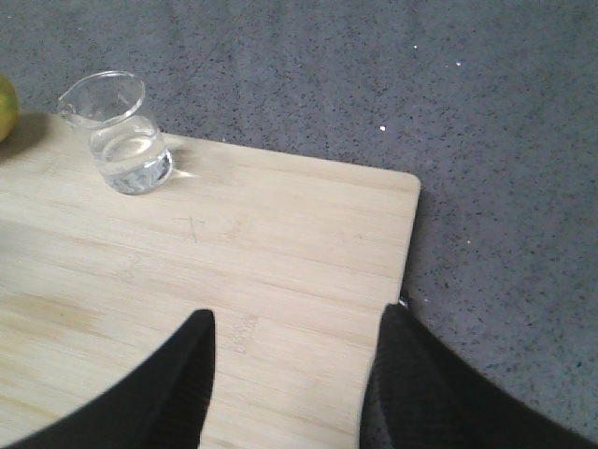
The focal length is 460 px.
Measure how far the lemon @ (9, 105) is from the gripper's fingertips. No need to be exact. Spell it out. thirty centimetres
